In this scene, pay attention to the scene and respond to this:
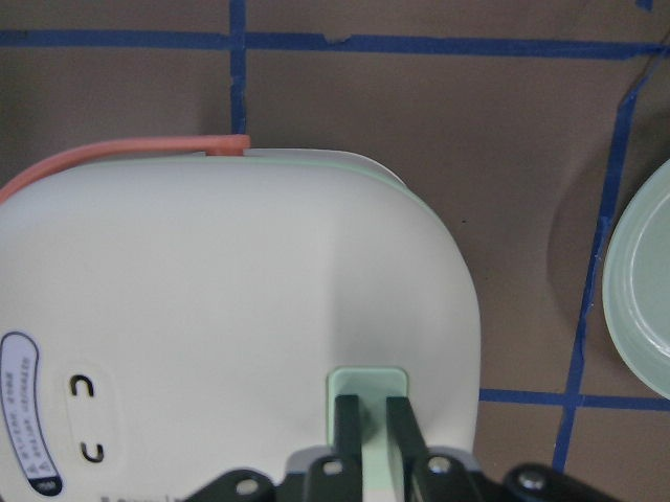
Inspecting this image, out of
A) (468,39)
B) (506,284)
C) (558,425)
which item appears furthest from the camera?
(558,425)

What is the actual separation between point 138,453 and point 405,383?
0.10 m

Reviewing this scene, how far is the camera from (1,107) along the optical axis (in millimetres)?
326

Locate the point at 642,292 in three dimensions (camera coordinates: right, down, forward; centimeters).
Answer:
(20.2, 2.7, 32.1)

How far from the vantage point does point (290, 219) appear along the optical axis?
153mm

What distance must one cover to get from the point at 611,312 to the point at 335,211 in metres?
0.24

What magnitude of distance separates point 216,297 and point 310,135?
188mm

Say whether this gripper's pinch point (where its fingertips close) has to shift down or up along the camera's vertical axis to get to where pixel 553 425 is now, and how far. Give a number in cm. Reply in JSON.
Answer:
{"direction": "down", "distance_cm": 7.3}

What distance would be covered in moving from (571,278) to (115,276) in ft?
0.96

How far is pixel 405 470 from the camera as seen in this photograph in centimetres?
12.3

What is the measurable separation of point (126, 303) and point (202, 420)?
0.05 m

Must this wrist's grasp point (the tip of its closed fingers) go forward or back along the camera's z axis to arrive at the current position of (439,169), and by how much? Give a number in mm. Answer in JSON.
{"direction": "forward", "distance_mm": 160}

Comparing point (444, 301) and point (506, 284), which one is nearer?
point (444, 301)

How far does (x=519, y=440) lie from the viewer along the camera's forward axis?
36.8 cm

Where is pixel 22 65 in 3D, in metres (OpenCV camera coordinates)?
(-0.206, -0.122, 0.317)

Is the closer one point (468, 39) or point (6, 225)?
point (6, 225)

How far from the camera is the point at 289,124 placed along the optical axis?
1.044 ft

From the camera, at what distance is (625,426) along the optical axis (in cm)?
36.0

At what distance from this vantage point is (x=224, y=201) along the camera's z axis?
0.507 feet

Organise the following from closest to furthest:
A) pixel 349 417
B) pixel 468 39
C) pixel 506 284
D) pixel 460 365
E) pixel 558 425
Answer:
1. pixel 349 417
2. pixel 460 365
3. pixel 468 39
4. pixel 506 284
5. pixel 558 425

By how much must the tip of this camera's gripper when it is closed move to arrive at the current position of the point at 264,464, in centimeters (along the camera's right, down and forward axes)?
(-3.7, 1.7, 0.9)

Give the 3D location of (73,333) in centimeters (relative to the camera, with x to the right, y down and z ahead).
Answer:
(-8.7, 2.7, 16.1)

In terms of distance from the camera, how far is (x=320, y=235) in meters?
0.15

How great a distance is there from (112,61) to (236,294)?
0.24 meters

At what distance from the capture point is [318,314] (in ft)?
0.51

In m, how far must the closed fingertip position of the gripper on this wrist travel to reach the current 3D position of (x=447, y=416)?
0.03

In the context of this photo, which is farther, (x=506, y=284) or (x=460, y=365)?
(x=506, y=284)
